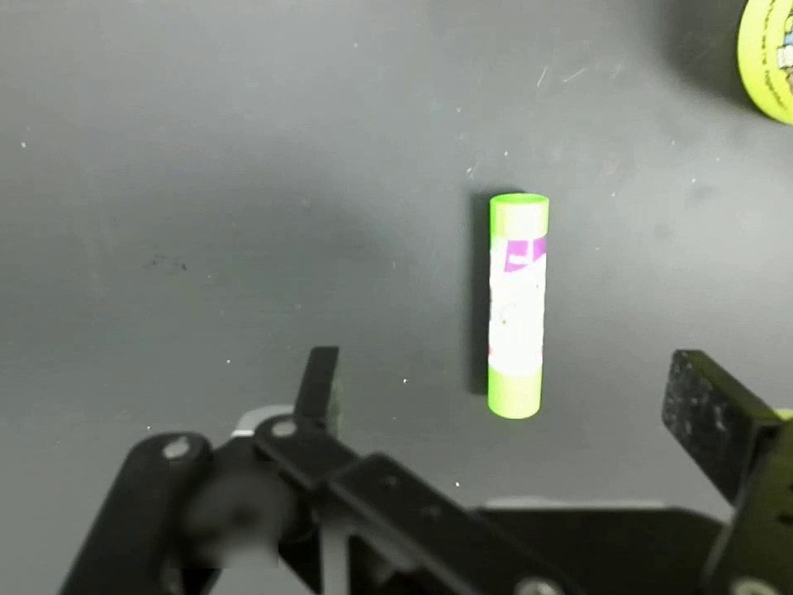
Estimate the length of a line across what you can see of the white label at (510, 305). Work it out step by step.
Actual size ≈ 2.4 cm
Endpoints: (491, 305), (543, 306)
Size in the image = sqrt((543 - 491)^2 + (306 - 305)^2) = 52 px
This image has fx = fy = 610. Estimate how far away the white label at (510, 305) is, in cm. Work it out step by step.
Depth = focal length * actual size / size in the image = 610 * 2.4 / 52 = 28.2 cm
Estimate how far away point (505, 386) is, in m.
0.295
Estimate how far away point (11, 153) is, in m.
0.261
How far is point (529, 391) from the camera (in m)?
0.296
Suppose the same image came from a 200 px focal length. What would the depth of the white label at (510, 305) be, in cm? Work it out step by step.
Depth = focal length * actual size / size in the image = 200 * 2.4 / 52 = 9.2 cm
